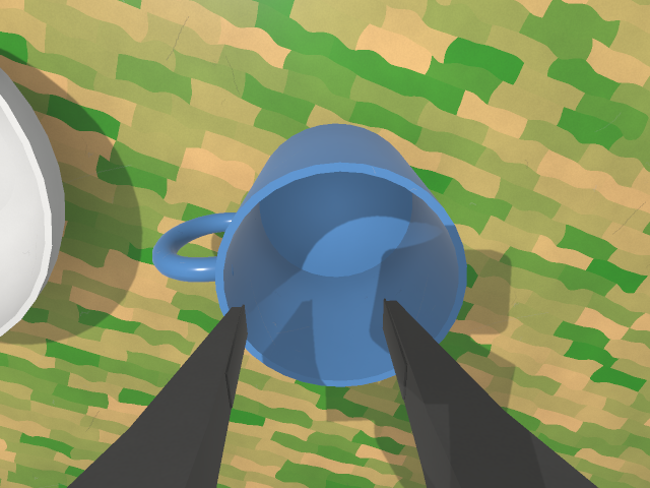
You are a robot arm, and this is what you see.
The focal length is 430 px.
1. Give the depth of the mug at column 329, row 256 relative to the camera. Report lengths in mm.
About 254 mm
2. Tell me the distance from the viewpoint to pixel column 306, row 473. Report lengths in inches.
About 12.9 in
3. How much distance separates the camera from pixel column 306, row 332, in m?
About 0.201 m
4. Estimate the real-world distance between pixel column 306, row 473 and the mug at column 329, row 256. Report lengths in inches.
About 7.2 in
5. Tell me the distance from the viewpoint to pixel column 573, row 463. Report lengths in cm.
About 32.3 cm
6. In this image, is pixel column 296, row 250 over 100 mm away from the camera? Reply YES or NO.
YES
